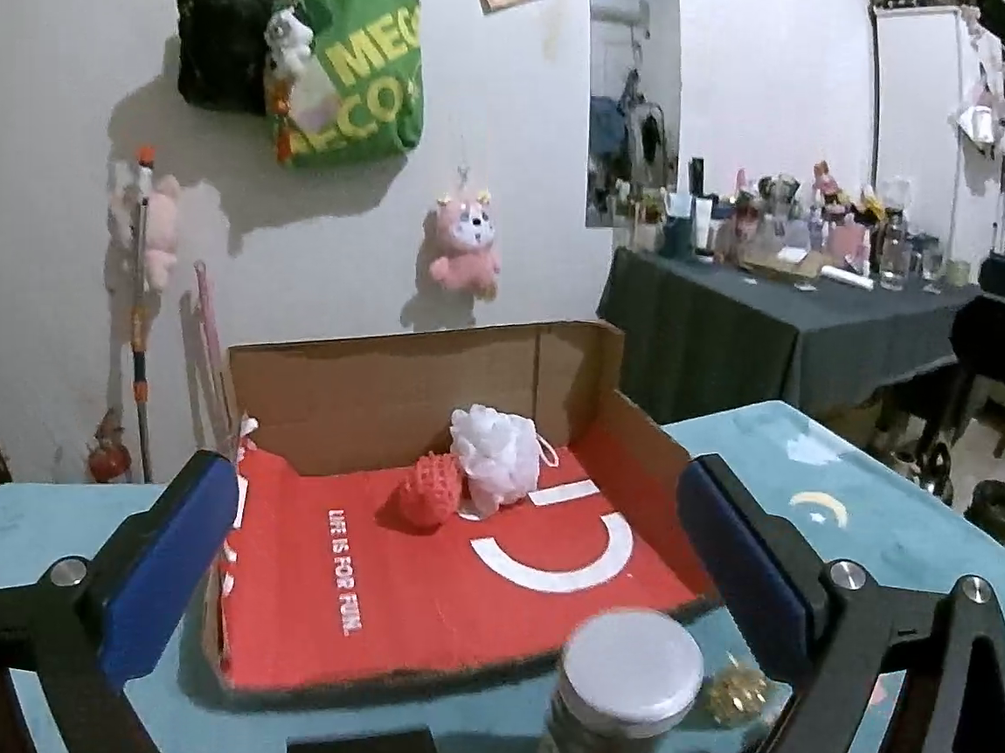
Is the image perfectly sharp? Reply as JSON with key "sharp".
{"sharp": false}
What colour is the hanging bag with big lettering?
The bag is green with yellow lettering.
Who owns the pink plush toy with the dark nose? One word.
Unknown
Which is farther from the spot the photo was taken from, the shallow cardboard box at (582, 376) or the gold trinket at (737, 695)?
shallow cardboard box
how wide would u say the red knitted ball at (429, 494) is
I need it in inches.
2.0
